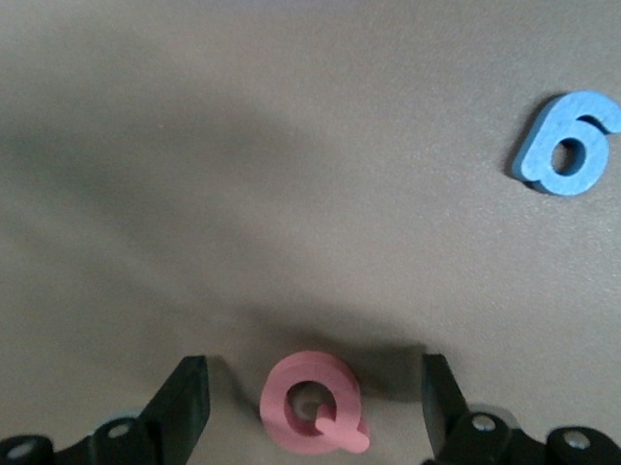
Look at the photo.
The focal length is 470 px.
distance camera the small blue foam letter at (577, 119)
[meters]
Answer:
0.142
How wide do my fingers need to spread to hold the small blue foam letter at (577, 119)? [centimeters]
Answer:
2.5
